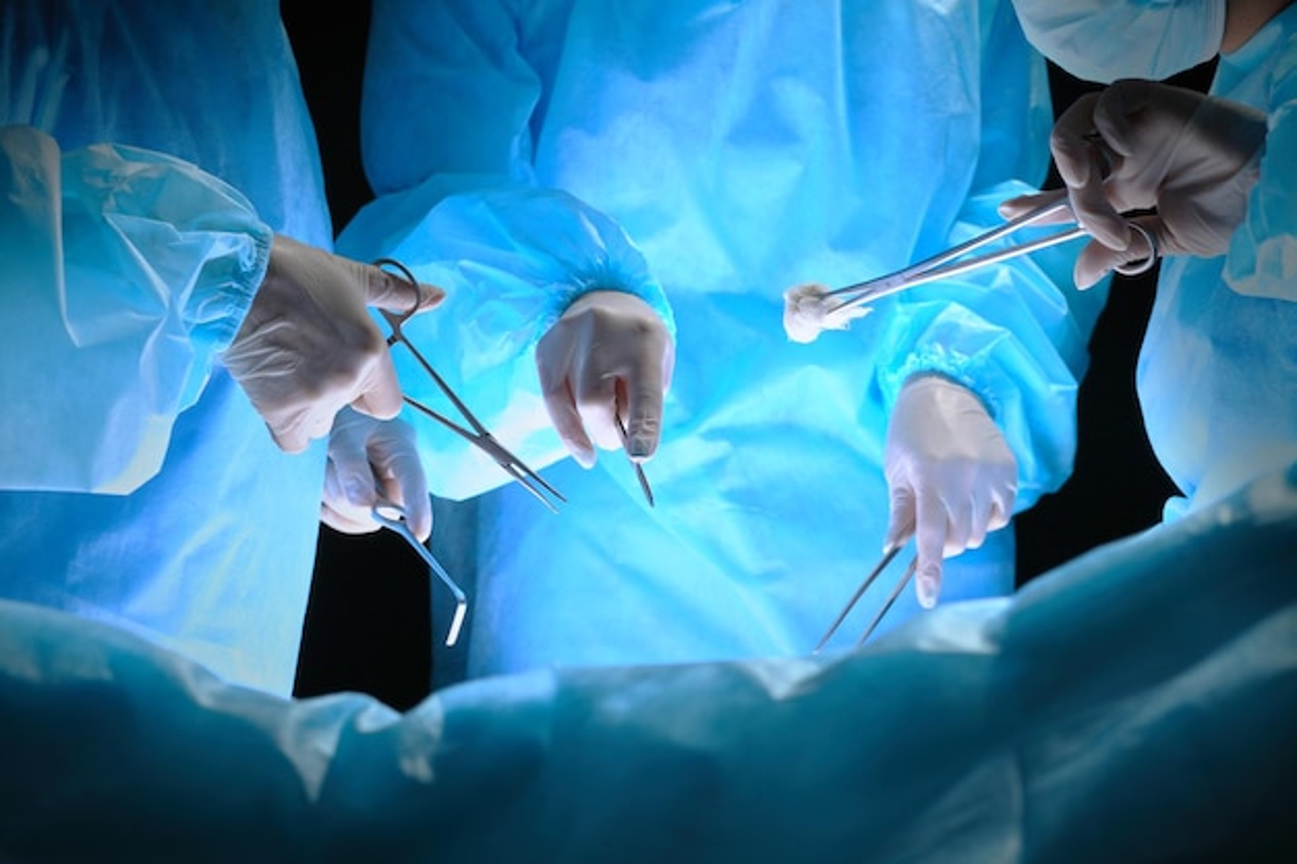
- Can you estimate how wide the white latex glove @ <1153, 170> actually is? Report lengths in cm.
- approx. 10.4 cm
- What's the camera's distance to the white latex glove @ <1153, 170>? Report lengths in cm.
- approx. 111.8 cm
